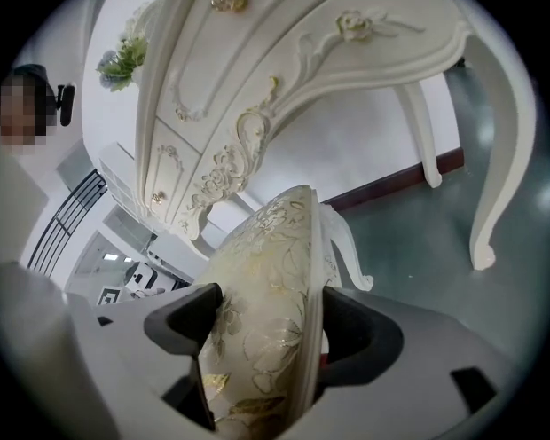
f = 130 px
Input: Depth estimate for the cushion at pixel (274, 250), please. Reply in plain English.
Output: Looking through the camera, the cushion at pixel (274, 250) is about 3.6 inches away.
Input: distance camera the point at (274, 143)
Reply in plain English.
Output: Looking through the camera, the point at (274, 143) is about 21.5 inches away.
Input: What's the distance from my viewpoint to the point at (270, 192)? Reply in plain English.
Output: The camera sees the point at (270, 192) at a depth of 31.1 inches.
